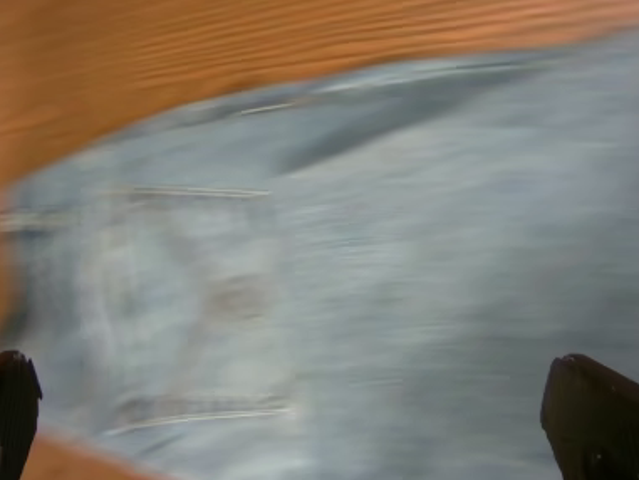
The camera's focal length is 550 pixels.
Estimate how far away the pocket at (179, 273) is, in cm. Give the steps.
True span ≈ 14.0 cm
Endpoints: (170, 188), (196, 418)
Span in the image = √((196 - 170)² + (418 - 188)²) = 231 px
Distance from the camera = focal length × true span / span in the image = 550 × 14.0 / 231 = 33.3 cm
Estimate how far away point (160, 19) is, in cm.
35.7
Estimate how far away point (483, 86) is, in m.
0.23
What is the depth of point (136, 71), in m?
0.37
